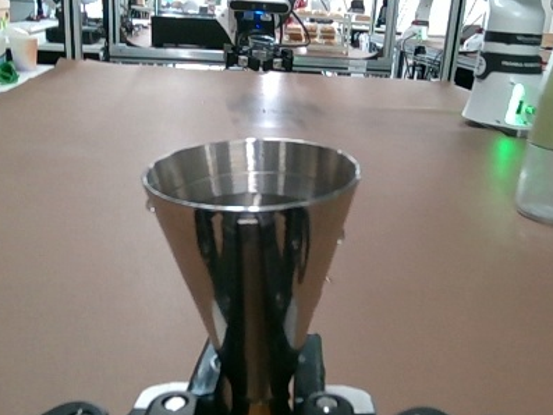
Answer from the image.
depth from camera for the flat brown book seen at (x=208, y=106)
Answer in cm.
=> No flat brown book in view, so I can't say.
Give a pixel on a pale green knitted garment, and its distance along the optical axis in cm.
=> I don't see any pale green knitted garment in this image.
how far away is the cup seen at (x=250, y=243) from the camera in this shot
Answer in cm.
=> About 10.3 cm.
